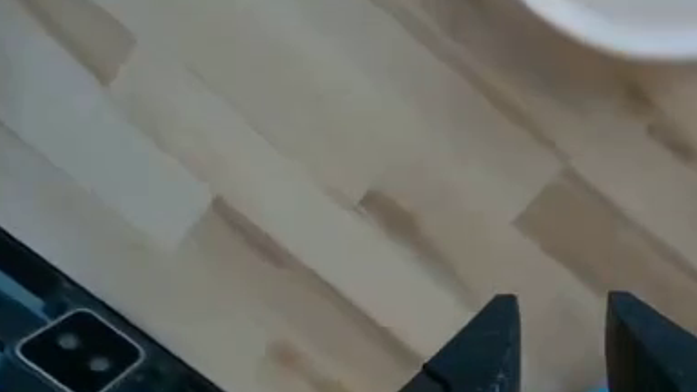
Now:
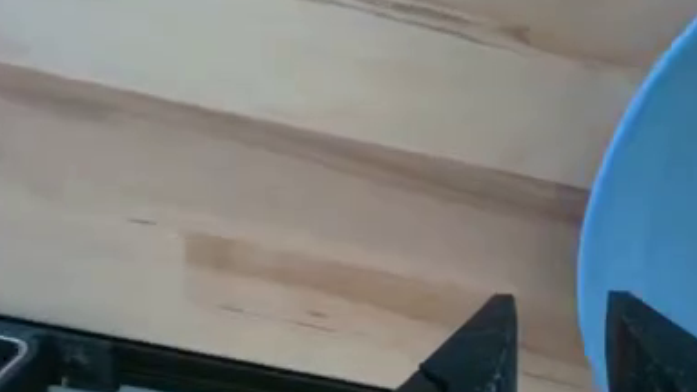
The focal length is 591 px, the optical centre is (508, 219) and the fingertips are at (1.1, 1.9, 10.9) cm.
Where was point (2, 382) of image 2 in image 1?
[130, 375]
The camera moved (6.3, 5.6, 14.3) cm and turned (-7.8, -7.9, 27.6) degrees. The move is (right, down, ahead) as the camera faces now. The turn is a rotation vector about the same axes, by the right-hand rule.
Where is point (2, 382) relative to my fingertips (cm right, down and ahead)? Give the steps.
Same point in image 1: (130, 375)
Lens distortion: small
With the camera's turn undone = (130, 375) rotated by (7.8, 7.9, -27.6) degrees = (329, 409)
Disparity in x = 329 - 2 = 327 px
Pixels from centre = 329 - 508 = -179 px
Depth = (focal length * move right - pixels from centre * move ahead) / disparity = (591 * 6.3 - (-179) * 14.3) / 327 = (3723.3 - (-2559.7)) / 327 = 6283 / 327 = 19.2 cm
Right of the camera ~ -16.7 cm
Down from the camera ~ 5.4 cm
From the fingertips = (right, down, depth) - fingertips = (-16.7, 5.4, 19.2) - (1.1, 1.9, 10.9) = (-17.8, 3.5, 8.3) cm
Would closing now pinch that exact spot? no
